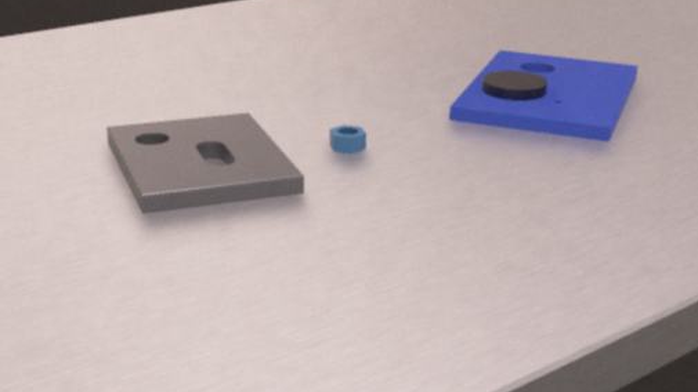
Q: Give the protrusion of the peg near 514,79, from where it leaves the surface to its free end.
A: Roughly 0.7 cm
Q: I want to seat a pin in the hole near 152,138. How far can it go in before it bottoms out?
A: Roughly 0.7 cm
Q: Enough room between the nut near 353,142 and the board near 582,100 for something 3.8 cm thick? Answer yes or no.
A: Yes
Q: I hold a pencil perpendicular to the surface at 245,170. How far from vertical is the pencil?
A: Roughly 0 deg
